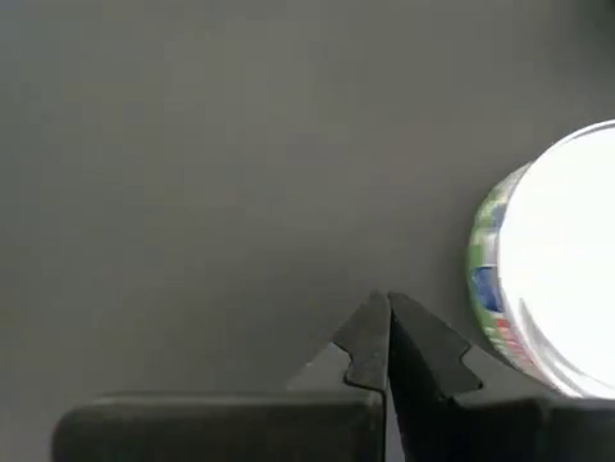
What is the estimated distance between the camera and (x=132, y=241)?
0.509 feet

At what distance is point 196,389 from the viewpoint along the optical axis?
14.8 cm

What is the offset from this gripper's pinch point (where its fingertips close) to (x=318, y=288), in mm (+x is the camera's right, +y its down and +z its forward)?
(-18, 1, 42)

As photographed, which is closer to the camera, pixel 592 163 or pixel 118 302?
pixel 592 163

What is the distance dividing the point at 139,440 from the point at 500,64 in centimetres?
16.9

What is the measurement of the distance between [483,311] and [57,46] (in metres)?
0.179

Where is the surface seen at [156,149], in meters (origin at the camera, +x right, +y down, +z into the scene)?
(-0.054, -0.030, 0.158)

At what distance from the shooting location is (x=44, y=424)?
0.150 meters

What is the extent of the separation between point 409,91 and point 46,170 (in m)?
0.136

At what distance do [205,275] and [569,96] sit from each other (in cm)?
15.3

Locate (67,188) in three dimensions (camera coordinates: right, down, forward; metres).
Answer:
(-0.086, -0.015, 0.159)

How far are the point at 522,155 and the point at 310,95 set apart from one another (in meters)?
0.083

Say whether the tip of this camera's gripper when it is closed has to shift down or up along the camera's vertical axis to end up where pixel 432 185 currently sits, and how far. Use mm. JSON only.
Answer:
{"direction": "up", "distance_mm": 36}

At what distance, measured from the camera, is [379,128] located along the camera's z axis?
0.155 metres

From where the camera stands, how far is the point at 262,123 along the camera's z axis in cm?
15.7

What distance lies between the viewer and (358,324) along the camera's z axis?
81 millimetres

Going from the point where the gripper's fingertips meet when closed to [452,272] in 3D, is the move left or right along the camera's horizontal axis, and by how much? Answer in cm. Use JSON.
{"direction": "right", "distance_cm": 3.1}

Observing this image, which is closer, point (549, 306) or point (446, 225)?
point (549, 306)

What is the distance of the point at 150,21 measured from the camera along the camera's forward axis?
0.539ft

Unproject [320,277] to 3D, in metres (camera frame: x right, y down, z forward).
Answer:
(0.005, 0.017, 0.150)

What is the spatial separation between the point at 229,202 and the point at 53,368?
0.272ft

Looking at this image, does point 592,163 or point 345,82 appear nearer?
point 592,163

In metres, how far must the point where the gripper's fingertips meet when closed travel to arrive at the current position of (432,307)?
0.046

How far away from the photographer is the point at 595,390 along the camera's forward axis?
108 millimetres

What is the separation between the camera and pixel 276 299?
15.0 cm
